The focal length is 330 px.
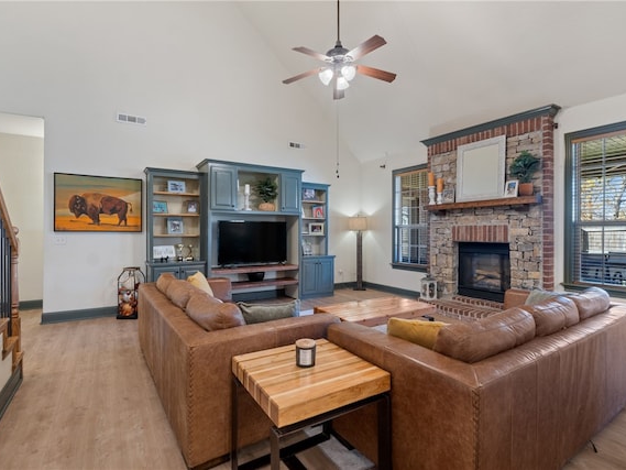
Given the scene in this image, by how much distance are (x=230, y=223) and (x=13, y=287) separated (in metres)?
3.13

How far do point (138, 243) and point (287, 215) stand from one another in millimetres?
2494

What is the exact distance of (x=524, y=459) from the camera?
142cm

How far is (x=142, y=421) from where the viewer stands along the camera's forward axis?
7.66ft

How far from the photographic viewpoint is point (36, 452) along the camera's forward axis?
2.01 metres

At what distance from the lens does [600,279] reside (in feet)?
13.0

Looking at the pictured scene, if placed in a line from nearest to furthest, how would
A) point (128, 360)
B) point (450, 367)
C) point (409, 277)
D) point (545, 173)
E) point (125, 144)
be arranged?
1. point (450, 367)
2. point (128, 360)
3. point (545, 173)
4. point (125, 144)
5. point (409, 277)

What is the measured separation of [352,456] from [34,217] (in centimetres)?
618

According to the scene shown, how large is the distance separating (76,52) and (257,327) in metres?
5.21

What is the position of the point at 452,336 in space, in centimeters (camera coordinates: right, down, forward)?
(64, 46, 150)

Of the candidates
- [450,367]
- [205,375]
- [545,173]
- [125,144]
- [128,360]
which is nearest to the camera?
[450,367]

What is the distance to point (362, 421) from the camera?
181cm

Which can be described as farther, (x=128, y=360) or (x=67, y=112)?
(x=67, y=112)

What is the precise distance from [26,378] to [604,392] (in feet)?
14.7

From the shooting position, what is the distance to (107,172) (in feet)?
16.7

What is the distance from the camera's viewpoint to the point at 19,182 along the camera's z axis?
5.40 m

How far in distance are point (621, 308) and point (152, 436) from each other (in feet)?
11.5

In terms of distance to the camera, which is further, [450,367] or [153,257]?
[153,257]

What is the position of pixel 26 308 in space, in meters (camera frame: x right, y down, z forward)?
(-4.66, 1.20, 5.54)

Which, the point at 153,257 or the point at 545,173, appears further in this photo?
the point at 153,257

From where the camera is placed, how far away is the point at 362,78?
18.6 ft

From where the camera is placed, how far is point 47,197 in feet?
15.6

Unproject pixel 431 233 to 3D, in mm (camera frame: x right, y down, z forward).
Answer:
(2089, -20, 5758)
